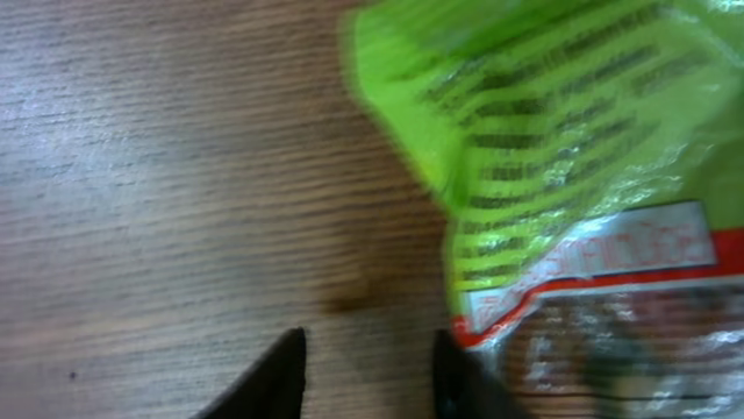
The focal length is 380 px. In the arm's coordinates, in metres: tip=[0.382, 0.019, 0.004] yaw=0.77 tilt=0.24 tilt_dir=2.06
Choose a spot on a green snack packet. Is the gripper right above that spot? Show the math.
Green snack packet: pixel (562, 226)
Going straight down, the gripper lands at: (364, 320)
Offset right in the image ≈ 0.036 m
Offset up in the image ≈ 0.036 m
Image right, in the arm's axes = (cos(yaw), sin(yaw)) = (cos(0.77), sin(0.77)) = (0.718, 0.696)
Image up, in the arm's axes = (-sin(yaw), cos(yaw)) = (-0.696, 0.718)
Move = offset right × image right + offset up × image up = 0.036 × (0.718, 0.696) + 0.036 × (-0.696, 0.718) = (0.001, 0.051) m
Goal = tip + move = (0.382, 0.019) + (0.001, 0.051) = (0.383, 0.070) m
Length of the move = √(0.001² + 0.051²) = 0.051 m
Lined up (within 0.02 m)? 0.051 ≥ 0.02, so no
